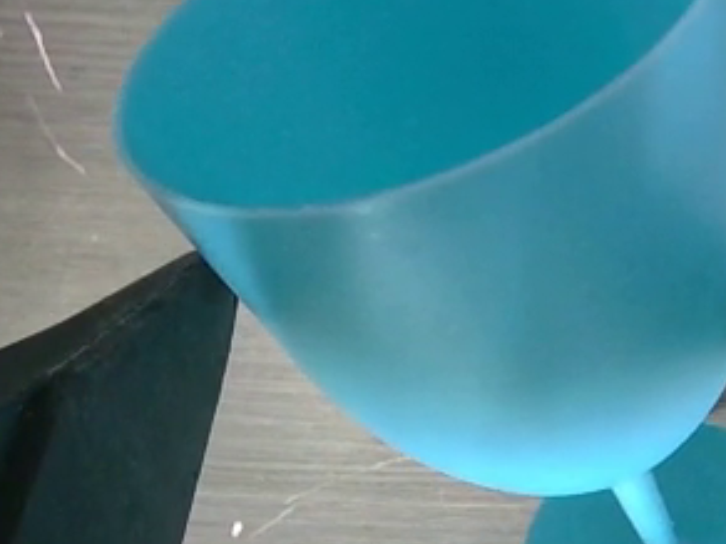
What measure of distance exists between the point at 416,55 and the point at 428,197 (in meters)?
0.05

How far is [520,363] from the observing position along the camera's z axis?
110 mm

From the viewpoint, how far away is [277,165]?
0.13 metres

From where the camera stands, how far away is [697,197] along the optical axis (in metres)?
0.10

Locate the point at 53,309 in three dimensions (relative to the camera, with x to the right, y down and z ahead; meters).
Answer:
(-0.071, 0.008, 0.242)

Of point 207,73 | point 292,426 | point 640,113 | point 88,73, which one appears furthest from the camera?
point 292,426

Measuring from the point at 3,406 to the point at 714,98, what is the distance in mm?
76

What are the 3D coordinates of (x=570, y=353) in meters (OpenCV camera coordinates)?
(0.024, 0.009, 0.111)

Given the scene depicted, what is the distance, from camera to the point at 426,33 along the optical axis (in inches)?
5.37

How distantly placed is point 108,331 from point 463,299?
4.0 centimetres

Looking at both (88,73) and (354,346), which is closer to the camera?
(354,346)

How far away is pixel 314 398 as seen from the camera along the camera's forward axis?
0.850 ft

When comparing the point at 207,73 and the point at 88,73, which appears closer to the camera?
the point at 207,73

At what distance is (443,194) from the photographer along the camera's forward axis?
0.09 m

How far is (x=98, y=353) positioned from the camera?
0.355ft

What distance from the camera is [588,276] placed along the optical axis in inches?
4.05

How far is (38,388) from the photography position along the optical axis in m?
0.10

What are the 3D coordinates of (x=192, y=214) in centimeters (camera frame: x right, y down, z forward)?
(-1.8, -0.6, 10.8)

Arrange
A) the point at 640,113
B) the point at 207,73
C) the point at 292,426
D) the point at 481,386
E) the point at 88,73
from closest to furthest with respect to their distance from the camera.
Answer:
the point at 640,113, the point at 481,386, the point at 207,73, the point at 88,73, the point at 292,426

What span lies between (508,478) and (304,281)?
0.147 ft

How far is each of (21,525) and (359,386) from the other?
0.04 m

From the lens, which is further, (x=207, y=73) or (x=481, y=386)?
(x=207, y=73)

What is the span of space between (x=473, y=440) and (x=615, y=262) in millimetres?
32
